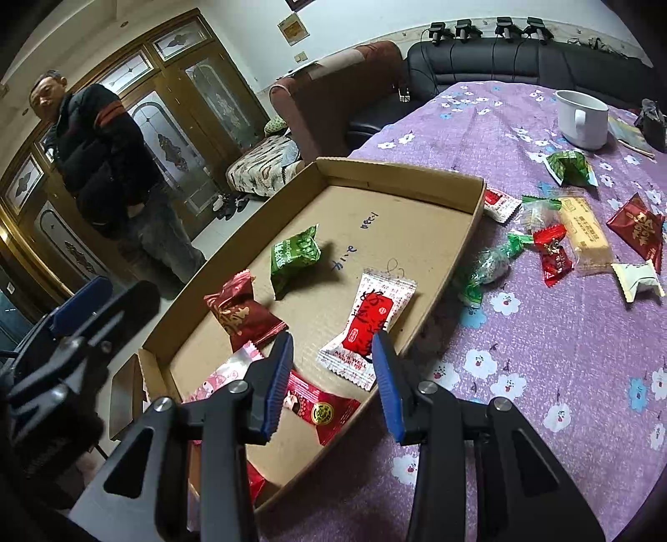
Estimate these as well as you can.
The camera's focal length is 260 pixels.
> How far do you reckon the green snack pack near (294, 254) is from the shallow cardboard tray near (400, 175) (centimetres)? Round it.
Taking depth into account, the green snack pack near (294, 254) and the shallow cardboard tray near (400, 175) are 12 cm apart.
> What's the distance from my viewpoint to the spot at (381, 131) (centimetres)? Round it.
The depth of the spot at (381, 131) is 37 cm.
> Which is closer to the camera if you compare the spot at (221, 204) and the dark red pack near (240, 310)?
Between the spot at (221, 204) and the dark red pack near (240, 310), the one that comes first in depth is the dark red pack near (240, 310).
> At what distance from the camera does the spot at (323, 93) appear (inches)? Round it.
The spot at (323, 93) lies at roughly 42 in from the camera.
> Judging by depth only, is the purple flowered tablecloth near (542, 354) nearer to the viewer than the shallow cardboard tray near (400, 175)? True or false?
True.
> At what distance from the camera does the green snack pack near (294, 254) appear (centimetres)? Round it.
Seen from the camera, the green snack pack near (294, 254) lies at a depth of 20 cm.
